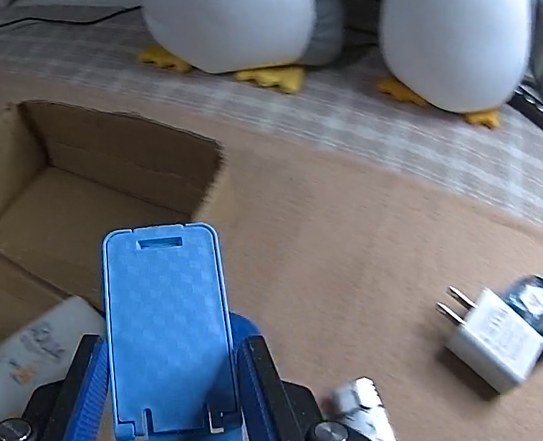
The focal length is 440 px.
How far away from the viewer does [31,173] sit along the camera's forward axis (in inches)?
11.27

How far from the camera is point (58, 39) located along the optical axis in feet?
1.412

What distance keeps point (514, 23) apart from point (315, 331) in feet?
0.812

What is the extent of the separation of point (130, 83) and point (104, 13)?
0.547 ft

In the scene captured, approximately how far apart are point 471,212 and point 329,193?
0.098m

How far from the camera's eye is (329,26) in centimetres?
32.6

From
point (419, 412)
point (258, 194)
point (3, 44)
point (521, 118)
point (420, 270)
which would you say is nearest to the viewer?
point (419, 412)

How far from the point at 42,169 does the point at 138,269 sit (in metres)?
0.218

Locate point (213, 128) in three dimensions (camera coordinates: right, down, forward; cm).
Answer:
(-4.2, -6.9, 32.4)

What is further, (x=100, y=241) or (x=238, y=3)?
(x=238, y=3)

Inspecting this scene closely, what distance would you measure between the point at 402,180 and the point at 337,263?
0.264ft

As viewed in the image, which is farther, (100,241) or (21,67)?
(21,67)

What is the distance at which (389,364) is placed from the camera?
8.64 inches

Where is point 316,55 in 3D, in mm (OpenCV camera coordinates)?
(41, -133, 344)

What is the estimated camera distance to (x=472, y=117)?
1.072ft

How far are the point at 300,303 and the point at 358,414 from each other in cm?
7.0

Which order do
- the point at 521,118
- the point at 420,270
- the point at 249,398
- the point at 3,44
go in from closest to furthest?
the point at 249,398 → the point at 420,270 → the point at 521,118 → the point at 3,44

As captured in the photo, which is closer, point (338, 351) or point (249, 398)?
point (249, 398)

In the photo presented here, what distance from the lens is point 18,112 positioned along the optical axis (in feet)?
0.853

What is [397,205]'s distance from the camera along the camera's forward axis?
0.280m

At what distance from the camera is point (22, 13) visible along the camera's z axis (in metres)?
0.485

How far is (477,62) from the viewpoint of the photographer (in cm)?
27.9

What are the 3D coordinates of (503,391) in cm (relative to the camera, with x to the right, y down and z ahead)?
(12.9, 8.7, 20.2)
